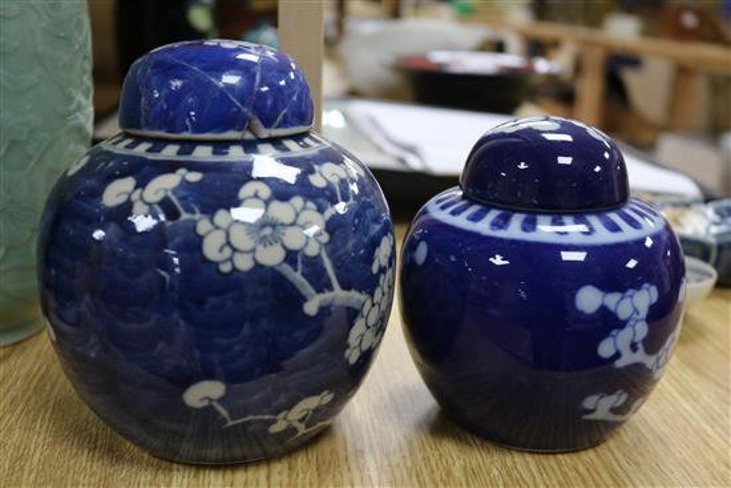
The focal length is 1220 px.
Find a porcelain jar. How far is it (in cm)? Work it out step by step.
Pixel: (218, 259)
Edge pixels: (214, 40), (218, 459)
Apparent size = √((218 − 214)² + (459 − 40)²) = 419 px
True size ≈ 21.6 cm
Distance from the camera = focal length × true size ÷ apparent size = 1220 × 21.6 ÷ 419 = 62.9 cm
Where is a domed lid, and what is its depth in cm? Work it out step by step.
Pixel: (215, 92)
Edge pixels: (122, 92), (309, 93)
Apparent size = √((309 − 122)² + (93 − 92)²) = 187 px
True size ≈ 9.7 cm
Distance from the camera = focal length × true size ÷ apparent size = 1220 × 9.7 ÷ 187 = 63.3 cm
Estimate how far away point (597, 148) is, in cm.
67.2
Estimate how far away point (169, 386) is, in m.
0.621
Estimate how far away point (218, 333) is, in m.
0.608
